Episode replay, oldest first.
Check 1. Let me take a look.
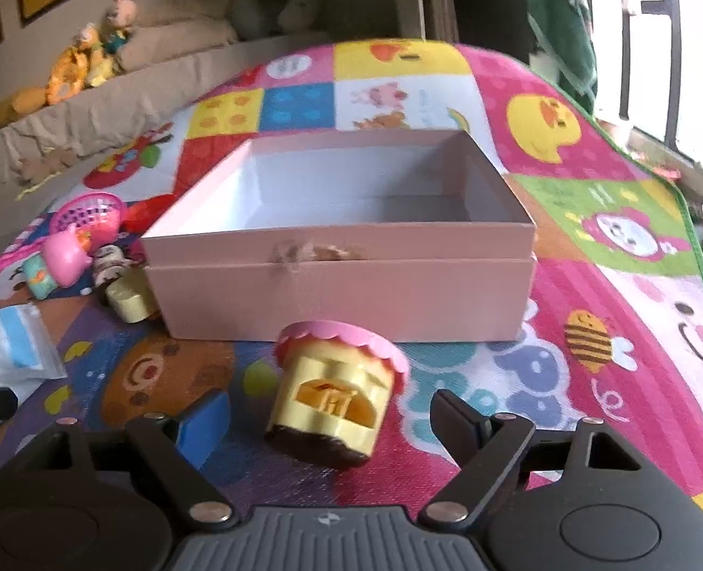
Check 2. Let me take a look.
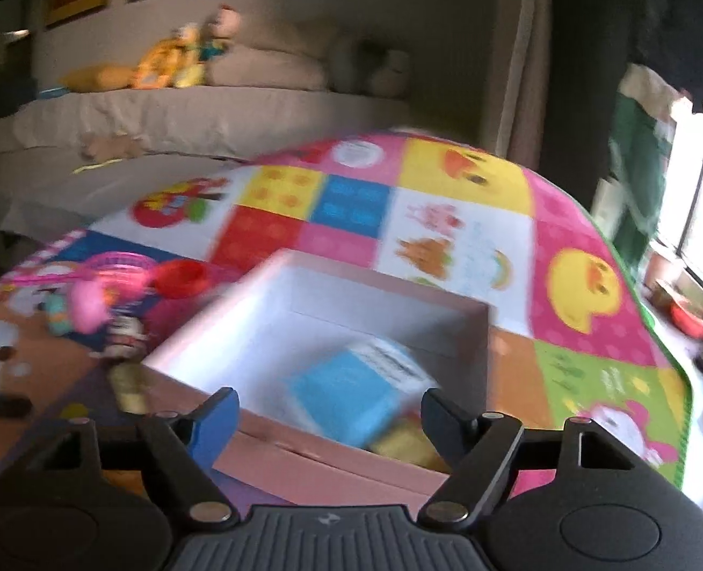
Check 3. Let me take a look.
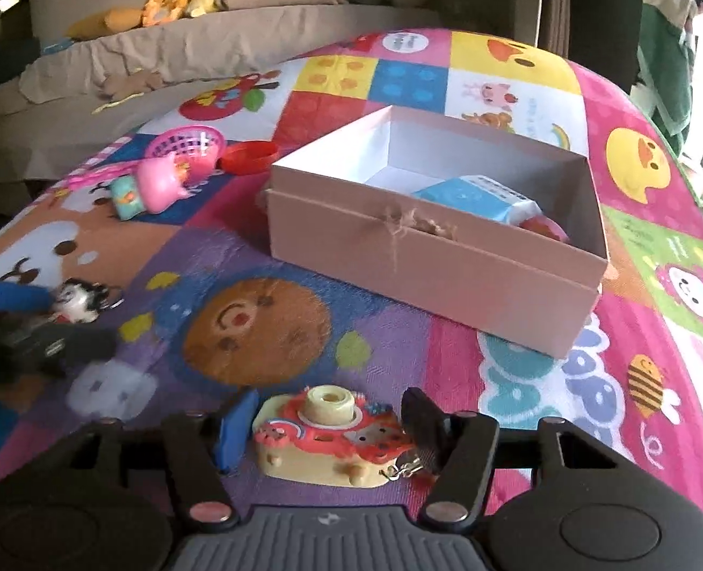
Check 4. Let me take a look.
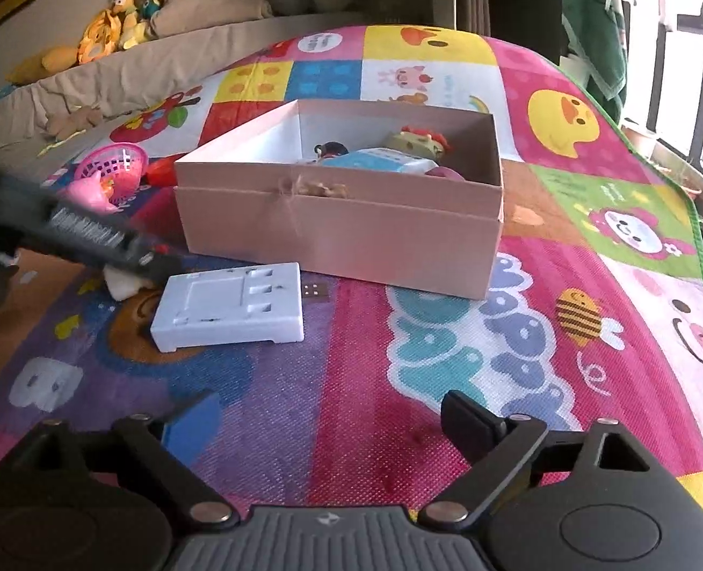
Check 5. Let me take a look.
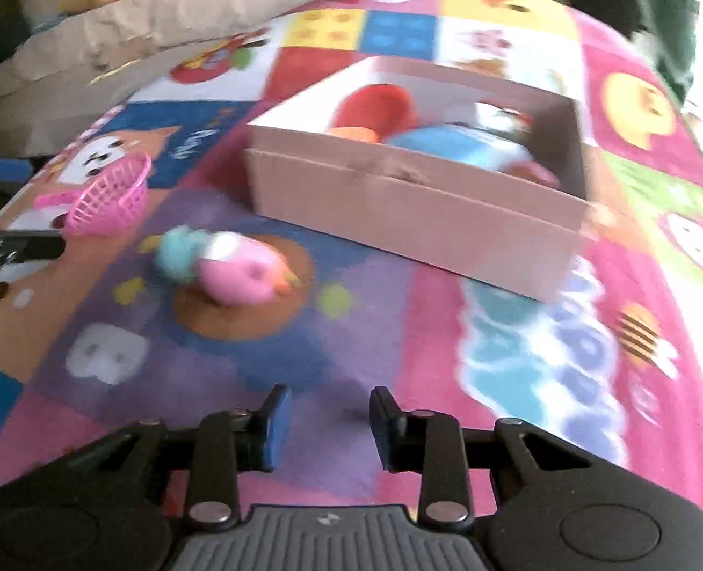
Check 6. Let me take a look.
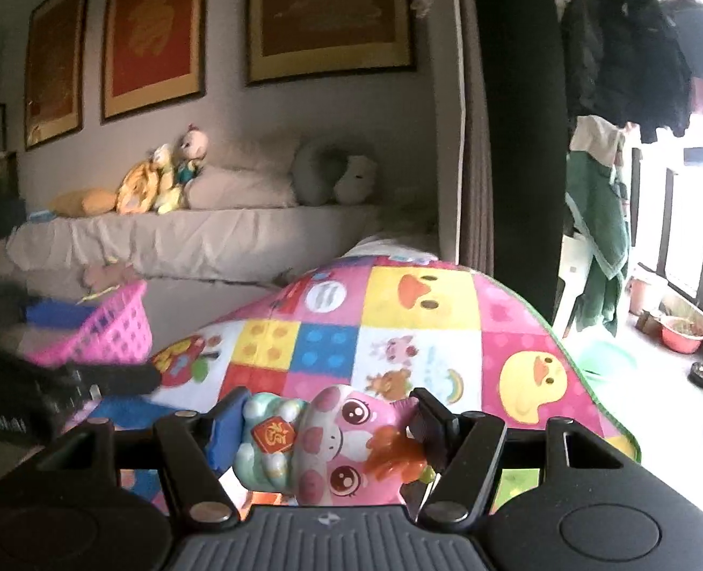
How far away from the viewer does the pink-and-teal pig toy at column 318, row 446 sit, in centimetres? About 10.6 cm.
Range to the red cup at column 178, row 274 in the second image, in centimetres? Around 41.4 cm.
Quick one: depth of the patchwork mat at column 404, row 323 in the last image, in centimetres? 65.0 cm, roughly.
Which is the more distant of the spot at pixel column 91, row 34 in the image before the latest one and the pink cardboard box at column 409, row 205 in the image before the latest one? The spot at pixel column 91, row 34 in the image before the latest one is farther.
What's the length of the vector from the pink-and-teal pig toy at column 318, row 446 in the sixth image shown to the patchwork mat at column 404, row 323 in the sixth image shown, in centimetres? It's about 55.3 cm.
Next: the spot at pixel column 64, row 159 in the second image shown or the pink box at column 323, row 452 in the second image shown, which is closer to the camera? The pink box at column 323, row 452 in the second image shown is closer to the camera.
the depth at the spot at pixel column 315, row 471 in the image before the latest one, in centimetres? Roughly 14.6 cm.
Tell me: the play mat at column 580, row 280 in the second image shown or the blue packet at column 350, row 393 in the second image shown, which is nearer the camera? The blue packet is in front.
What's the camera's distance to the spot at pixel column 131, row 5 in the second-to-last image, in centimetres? Somewhere near 115.9 cm.
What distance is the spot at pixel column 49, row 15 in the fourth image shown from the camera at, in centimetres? Maybe 121.8 cm.
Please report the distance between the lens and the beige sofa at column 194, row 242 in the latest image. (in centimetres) It's roughly 147.6 cm from the lens.
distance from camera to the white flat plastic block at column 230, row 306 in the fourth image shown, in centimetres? Approximately 18.7 cm.
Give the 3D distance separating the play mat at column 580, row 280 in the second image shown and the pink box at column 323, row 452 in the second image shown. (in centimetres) Roughly 44.4 cm.
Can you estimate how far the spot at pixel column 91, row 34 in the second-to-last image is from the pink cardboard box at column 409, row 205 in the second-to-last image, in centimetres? Best guess: 195.6 cm.
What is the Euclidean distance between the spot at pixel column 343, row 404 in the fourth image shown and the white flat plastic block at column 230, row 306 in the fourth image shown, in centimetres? Close to 7.2 cm.
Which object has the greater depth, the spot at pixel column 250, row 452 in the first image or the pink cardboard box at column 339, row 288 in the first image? The pink cardboard box at column 339, row 288 in the first image, by depth.
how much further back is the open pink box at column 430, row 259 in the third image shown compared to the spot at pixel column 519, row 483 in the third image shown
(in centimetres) 6.3 cm more distance.
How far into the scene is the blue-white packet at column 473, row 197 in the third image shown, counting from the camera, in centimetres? The depth is 25.5 cm.
